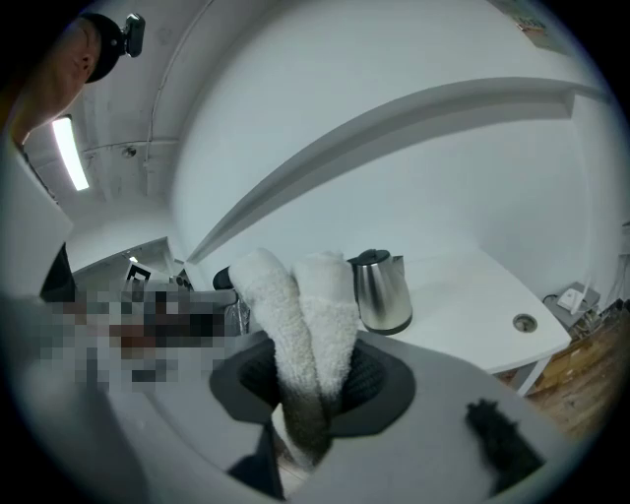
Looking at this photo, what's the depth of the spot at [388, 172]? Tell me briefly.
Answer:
The z-distance from the camera to the spot at [388, 172] is 609 millimeters.
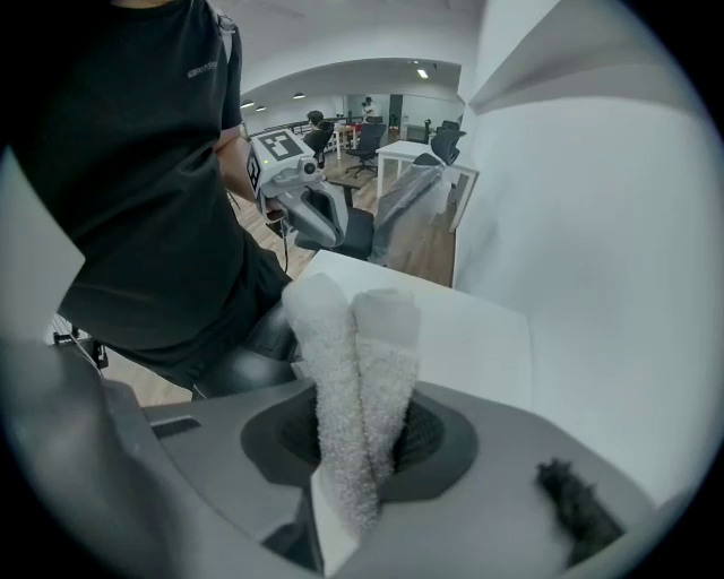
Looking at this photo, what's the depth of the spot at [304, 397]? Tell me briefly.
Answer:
The z-distance from the camera to the spot at [304, 397] is 70 millimeters.
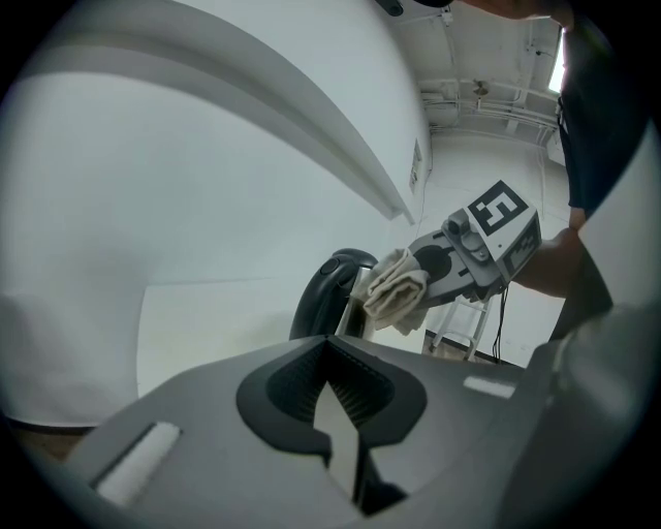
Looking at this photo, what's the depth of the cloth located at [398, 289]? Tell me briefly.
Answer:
The z-distance from the camera to the cloth located at [398, 289] is 150 millimeters.
